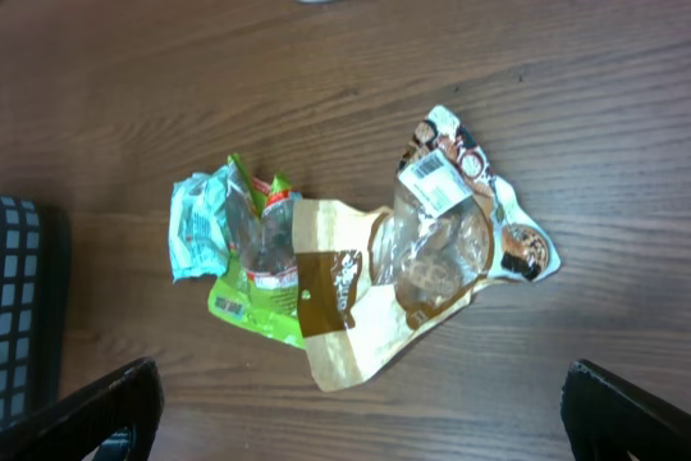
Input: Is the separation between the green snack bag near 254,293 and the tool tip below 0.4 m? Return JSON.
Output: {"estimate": true}
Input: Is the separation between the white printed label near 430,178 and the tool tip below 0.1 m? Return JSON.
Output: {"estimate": false}
